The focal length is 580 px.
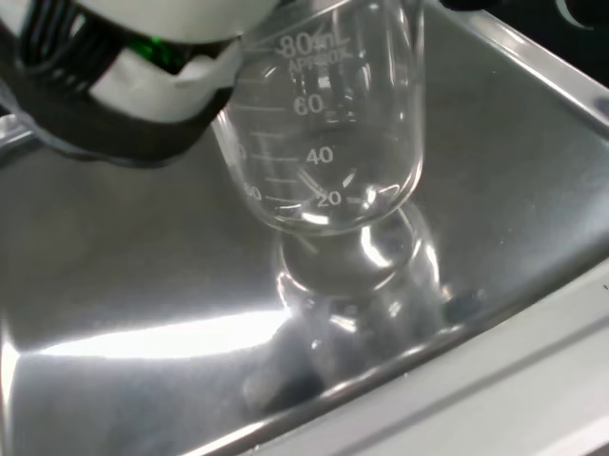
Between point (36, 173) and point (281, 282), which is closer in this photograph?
point (281, 282)

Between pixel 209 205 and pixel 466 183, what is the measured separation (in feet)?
0.256

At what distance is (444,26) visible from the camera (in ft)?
0.701

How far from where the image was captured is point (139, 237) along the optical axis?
7.06 inches

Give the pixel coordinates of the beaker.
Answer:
(324, 124)

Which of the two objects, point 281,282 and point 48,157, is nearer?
point 281,282

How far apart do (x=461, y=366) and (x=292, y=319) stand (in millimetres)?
42

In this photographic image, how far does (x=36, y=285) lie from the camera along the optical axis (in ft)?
0.572

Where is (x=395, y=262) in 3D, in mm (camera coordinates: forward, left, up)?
(154, -23, -9)

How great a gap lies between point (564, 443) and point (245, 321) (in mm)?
78

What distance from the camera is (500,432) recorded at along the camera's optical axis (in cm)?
12.7

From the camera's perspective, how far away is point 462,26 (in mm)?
215

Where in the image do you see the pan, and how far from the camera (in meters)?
(144, 286), 0.165 meters

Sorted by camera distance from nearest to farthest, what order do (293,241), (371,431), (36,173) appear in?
(371,431) < (293,241) < (36,173)

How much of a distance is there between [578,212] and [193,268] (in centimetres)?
10.5

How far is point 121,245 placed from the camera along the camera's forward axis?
17.8 centimetres

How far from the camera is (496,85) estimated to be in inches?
7.47

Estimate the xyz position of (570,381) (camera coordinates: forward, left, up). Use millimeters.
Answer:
(131, -59, -34)

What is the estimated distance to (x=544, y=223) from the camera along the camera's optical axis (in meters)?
0.153
